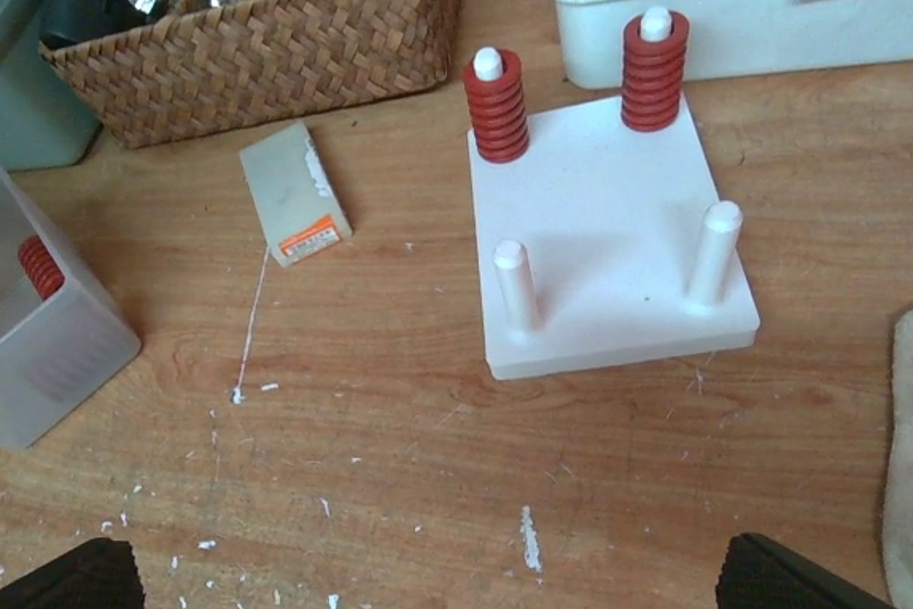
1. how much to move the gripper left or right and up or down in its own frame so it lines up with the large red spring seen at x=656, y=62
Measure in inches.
right 4.1 in and up 2.5 in
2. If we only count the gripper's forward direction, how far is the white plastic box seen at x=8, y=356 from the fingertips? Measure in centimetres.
around 19.8 cm
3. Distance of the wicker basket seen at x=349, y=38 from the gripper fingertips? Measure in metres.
around 0.350 m
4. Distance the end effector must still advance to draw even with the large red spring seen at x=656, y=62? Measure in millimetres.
around 253 mm
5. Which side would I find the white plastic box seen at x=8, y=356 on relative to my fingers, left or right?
left
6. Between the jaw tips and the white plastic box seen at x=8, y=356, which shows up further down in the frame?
the jaw tips
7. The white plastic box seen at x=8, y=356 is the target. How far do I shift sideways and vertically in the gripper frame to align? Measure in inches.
left 8.3 in and down 2.6 in
